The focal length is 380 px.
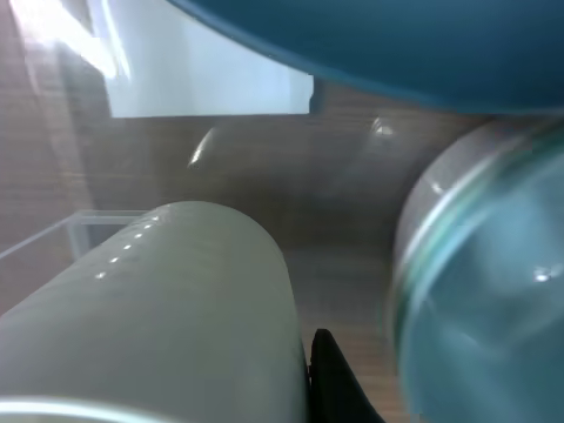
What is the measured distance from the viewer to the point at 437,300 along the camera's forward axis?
0.14 meters

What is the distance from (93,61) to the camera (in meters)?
0.14

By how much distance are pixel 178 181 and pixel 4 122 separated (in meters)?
0.07

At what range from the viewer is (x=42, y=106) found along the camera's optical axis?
0.494 feet

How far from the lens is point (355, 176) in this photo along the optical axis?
15.2cm

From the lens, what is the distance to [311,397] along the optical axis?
0.07 metres

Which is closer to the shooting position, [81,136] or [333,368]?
[333,368]

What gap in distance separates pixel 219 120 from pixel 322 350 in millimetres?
99

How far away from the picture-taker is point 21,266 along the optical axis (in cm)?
18.2

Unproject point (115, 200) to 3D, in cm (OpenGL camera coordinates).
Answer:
(-6.9, 0.5, -16.5)

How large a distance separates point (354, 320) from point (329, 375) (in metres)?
0.12

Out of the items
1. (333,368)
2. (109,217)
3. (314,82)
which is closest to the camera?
(333,368)

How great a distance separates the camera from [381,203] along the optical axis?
0.16m

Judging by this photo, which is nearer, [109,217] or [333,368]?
[333,368]

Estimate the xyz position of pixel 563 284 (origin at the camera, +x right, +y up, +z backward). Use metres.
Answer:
(0.105, -0.027, -0.134)

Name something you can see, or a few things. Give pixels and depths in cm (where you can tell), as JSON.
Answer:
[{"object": "small bowl", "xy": [542, 270], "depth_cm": 13.3}, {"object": "big bowl", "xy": [458, 47]}, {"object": "cup", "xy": [141, 319]}]

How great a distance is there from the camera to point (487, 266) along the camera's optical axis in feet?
0.44

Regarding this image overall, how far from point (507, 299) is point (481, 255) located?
2.2 centimetres
